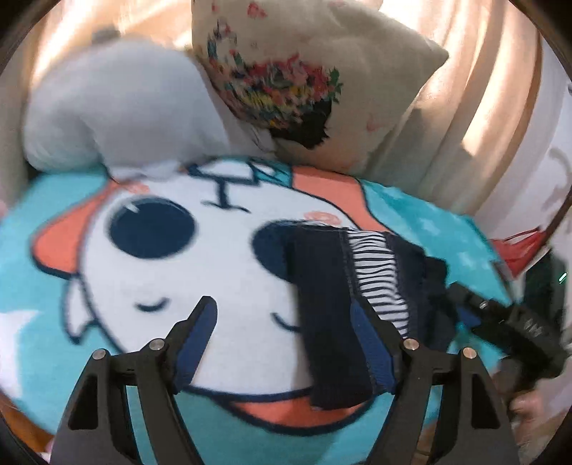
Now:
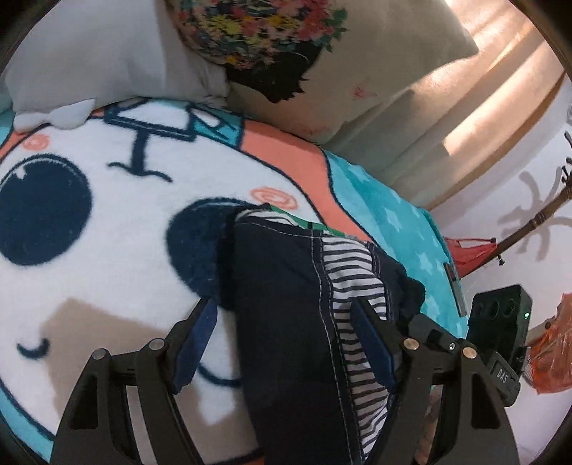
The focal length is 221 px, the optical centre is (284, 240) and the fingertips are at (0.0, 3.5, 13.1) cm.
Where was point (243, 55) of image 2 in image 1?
[280, 118]
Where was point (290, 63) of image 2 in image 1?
[314, 119]
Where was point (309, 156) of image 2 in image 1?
[347, 185]
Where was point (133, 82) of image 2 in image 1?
[206, 147]
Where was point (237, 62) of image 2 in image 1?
[276, 123]
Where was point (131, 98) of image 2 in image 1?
[206, 158]
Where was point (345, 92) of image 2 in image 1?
[360, 129]
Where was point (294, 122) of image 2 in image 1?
[330, 161]
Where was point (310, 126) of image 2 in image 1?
[343, 162]
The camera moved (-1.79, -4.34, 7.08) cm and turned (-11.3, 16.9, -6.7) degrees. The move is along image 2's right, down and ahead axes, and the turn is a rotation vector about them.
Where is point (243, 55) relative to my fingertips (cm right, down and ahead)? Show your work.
Match in image 1: (280, 118)
Lens distortion: too large to triangulate
Depth by eye ≈ 15.6 cm
Right of the camera ≈ -3.9 cm
Down from the camera ≈ -18.1 cm
From the fingertips = (right, down, depth) − fingertips = (-3.9, -18.1, 15.6) − (0.0, 3.5, 13.1) = (-3.9, -21.6, 2.5) cm
Between the fingers? no
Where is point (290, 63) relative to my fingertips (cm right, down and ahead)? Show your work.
Match in image 1: (314, 119)
Lens distortion: too large to triangulate
Depth by eye ≈ 16.6 cm
Right of the camera ≈ 0.6 cm
Down from the camera ≈ -17.6 cm
From the fingertips = (right, down, depth) − fingertips = (0.6, -17.6, 16.6) − (0.0, 3.5, 13.1) = (0.6, -21.1, 3.5) cm
Between the fingers? no
